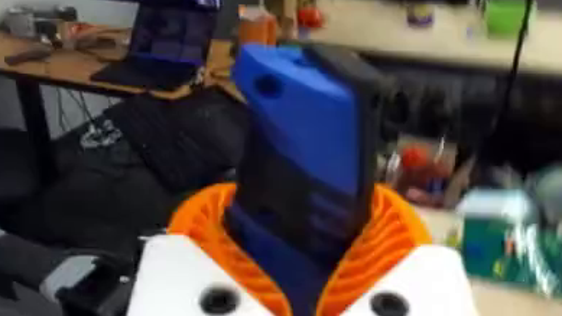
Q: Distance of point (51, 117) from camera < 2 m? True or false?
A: false
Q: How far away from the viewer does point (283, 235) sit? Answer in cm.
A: 16.2 cm
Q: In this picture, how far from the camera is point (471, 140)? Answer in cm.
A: 256.2 cm
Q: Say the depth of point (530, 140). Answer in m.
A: 2.195 m
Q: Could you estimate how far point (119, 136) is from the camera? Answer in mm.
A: 2994 mm
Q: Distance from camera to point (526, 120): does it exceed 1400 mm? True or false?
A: true
